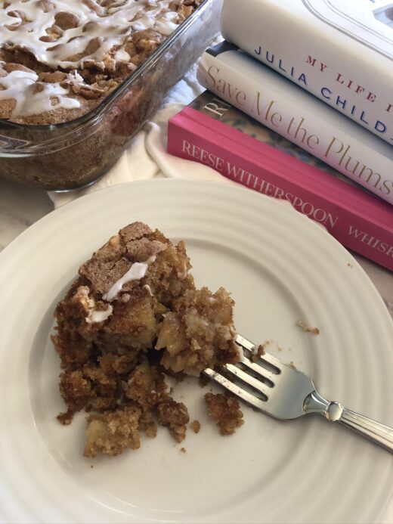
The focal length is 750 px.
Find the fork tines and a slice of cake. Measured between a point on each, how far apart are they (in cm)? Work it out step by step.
Fork tines: at (249, 375), depth ≈ 38.2 cm
Slice of cake: at (136, 338), depth ≈ 37.8 cm
Offset across the image ≈ 6.0 cm
Depth offset = 38.2 − 37.8 = 0.4 cm
Distance = √(offset across the image² + depth offset²) = √(6.0² + 0.4²) = 6.0 cm
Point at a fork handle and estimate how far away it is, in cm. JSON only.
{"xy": [350, 420], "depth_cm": 35.5}
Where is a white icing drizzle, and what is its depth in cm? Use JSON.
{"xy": [128, 277], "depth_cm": 38.1}
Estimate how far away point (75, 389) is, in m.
0.369
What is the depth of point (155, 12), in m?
0.516
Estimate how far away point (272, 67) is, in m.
0.460
